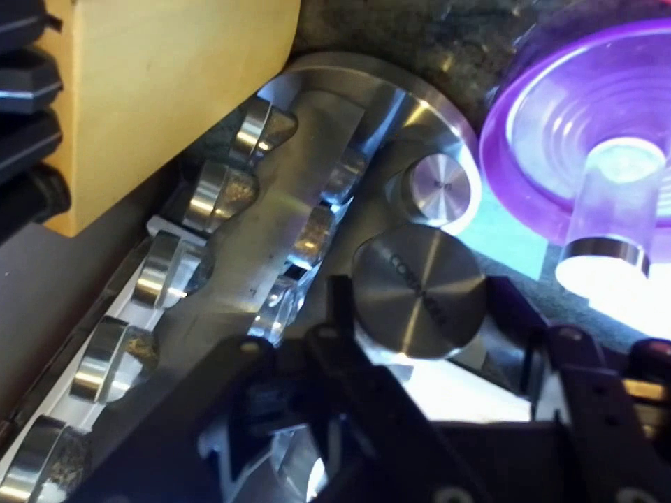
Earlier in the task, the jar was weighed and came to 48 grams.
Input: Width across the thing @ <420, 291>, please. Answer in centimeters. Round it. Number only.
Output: 4
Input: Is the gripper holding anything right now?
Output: Yes, it appears to have a round metal lid with dark lettering between its black fingers.
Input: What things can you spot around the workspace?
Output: A knife block, spice jars with metal lids, a shiny metal stand, a purple round item and a black gripper
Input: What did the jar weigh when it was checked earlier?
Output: 48 grams
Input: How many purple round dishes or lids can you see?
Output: One
